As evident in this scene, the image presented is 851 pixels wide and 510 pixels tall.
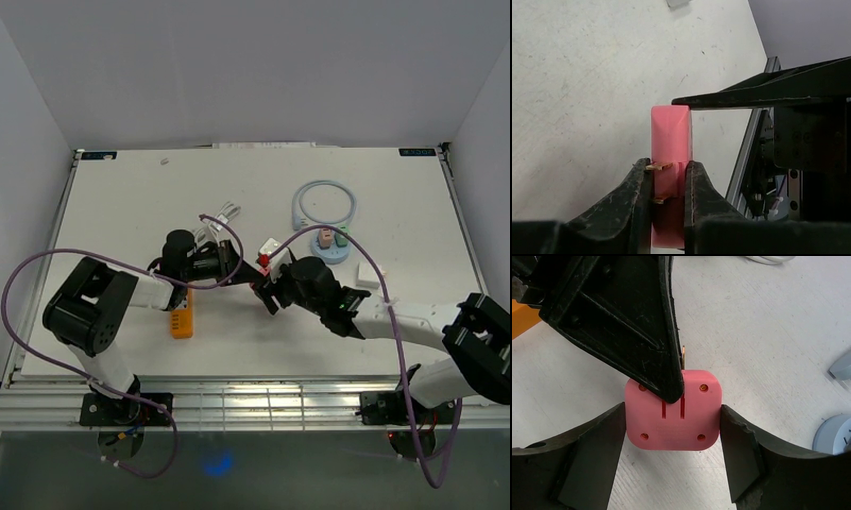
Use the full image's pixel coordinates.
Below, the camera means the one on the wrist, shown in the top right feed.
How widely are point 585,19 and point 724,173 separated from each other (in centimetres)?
25.7

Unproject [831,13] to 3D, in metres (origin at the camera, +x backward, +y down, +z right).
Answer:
(-0.636, -0.226, 0.300)

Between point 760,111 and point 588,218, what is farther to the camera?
point 760,111

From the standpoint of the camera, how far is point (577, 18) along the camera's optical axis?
9.29 inches

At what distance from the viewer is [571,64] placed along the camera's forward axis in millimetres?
224

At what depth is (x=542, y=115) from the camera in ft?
0.654

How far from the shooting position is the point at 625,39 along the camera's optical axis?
0.281 metres

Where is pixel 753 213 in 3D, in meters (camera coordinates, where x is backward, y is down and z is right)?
(-0.480, 0.130, 0.109)

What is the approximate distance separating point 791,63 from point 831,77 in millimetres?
624

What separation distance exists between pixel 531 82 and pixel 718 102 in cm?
11.7

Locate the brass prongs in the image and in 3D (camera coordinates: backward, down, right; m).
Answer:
(659, 168), at (-0.128, 0.016, -0.009)

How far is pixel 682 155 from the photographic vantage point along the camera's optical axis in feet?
0.448

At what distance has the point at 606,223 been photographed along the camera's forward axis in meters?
0.076

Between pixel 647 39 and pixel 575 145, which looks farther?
pixel 647 39

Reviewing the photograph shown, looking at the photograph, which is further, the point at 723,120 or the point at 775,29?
the point at 775,29

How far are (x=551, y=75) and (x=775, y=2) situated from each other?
0.569m

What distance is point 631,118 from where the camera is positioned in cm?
27.2

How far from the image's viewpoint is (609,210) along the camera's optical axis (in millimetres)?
86
